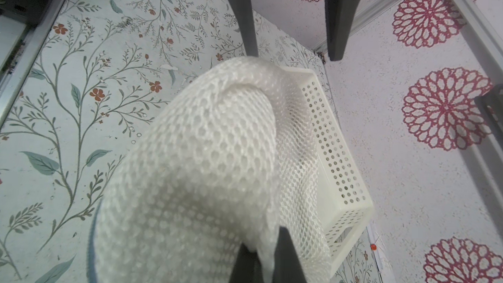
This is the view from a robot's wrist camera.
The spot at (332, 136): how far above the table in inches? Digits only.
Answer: 2.4
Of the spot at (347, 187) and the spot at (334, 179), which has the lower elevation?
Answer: spot at (334, 179)
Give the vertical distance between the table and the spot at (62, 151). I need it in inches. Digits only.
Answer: 0.0
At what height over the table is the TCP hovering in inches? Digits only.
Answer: 9.6
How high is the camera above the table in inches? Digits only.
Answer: 12.7
